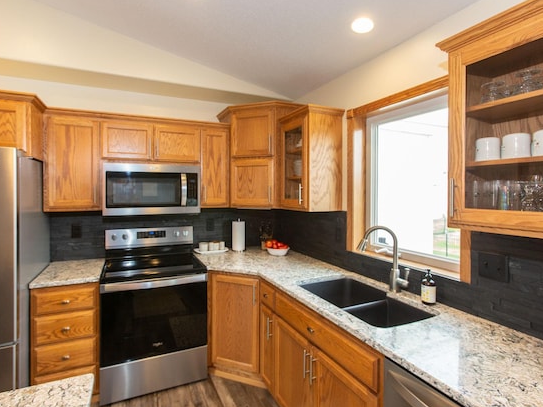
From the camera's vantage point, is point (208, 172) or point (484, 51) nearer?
point (484, 51)

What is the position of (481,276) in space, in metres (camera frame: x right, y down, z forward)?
(0.98, 0.34, 1.46)

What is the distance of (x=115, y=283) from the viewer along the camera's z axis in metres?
2.03

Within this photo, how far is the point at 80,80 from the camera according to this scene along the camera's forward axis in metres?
2.41

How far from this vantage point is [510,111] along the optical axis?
4.07ft

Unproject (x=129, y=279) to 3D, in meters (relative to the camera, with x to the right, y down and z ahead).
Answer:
(-1.00, 0.54, 2.07)

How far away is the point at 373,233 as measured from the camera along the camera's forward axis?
2.30 m

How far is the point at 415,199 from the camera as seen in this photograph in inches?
80.8

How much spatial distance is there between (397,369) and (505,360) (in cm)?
37

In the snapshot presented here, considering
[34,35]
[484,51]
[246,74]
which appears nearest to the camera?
[484,51]

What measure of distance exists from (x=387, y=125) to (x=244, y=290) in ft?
5.20

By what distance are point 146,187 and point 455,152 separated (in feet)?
7.00

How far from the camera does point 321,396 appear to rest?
1.54 m

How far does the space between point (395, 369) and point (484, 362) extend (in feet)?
0.97

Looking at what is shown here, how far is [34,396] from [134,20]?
2270mm

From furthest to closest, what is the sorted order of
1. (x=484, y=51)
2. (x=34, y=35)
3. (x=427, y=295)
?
(x=34, y=35) > (x=427, y=295) > (x=484, y=51)

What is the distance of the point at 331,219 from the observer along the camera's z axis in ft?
8.16

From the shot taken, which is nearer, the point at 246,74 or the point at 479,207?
the point at 479,207

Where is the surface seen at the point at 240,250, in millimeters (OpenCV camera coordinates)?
(-306, 456, 2906)

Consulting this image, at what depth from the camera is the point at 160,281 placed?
213cm

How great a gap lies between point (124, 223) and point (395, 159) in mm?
2276

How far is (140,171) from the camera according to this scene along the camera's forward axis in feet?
7.84
